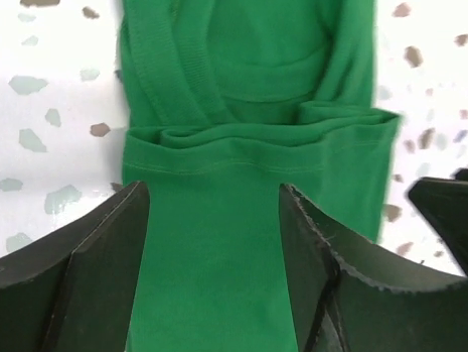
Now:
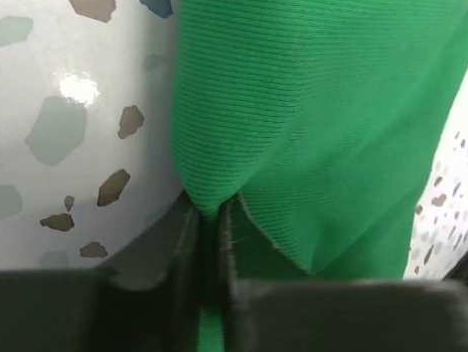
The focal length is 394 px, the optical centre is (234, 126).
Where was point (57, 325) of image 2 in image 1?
on the gripper
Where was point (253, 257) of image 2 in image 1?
on the gripper
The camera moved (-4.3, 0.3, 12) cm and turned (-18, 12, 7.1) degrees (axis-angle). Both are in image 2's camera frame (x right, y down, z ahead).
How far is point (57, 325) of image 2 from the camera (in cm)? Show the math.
In image 1: it moves with the camera, so can't triangulate
Depth by eye ≈ 3.1 cm
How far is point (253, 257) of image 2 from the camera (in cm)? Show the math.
In image 1: it moves with the camera, so can't triangulate
Depth by eye ≈ 8.0 cm
